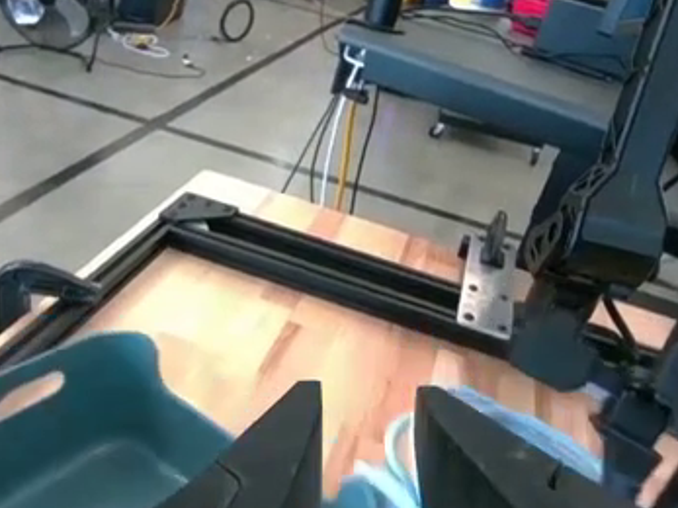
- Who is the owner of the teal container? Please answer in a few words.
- The photo cannot show that.
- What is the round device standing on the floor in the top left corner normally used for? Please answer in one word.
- Cooling
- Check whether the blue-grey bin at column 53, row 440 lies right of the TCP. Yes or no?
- No
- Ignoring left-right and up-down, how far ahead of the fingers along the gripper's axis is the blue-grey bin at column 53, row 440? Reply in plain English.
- 8.6 inches in the pointing direction.
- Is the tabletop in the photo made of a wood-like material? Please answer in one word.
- Yes
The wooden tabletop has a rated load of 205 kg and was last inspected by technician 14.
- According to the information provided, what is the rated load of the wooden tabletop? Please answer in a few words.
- 205 kg
